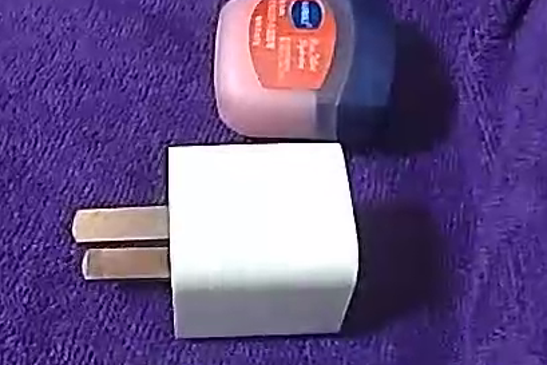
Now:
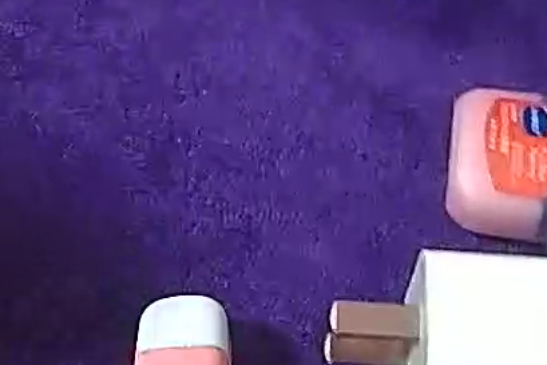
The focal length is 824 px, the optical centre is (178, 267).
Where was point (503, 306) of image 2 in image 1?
[257, 194]
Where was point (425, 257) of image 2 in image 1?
[170, 153]
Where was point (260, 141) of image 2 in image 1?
[29, 73]
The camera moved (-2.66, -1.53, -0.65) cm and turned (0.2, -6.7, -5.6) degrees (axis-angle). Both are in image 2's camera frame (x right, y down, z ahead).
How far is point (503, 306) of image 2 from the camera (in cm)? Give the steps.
Same point in image 1: (257, 194)
Lens distortion: too large to triangulate
Depth by eye ≈ 12.9 cm
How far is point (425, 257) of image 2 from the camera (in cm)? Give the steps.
Same point in image 1: (170, 153)
Lens distortion: too large to triangulate
Depth by eye ≈ 13.6 cm
